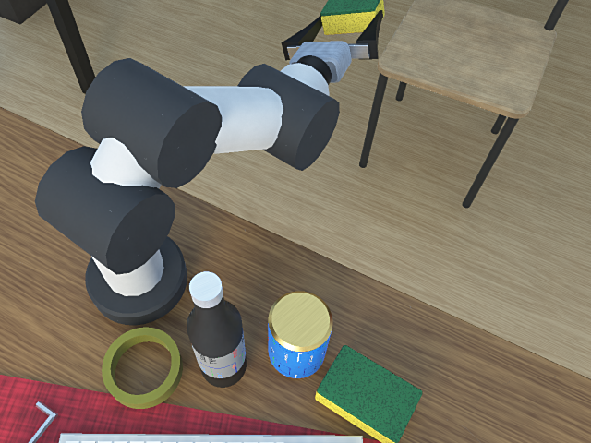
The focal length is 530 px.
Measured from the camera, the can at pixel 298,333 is 23.4 inches away.
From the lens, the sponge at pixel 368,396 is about 24.8 inches away.
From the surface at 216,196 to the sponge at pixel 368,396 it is 50.7 inches.
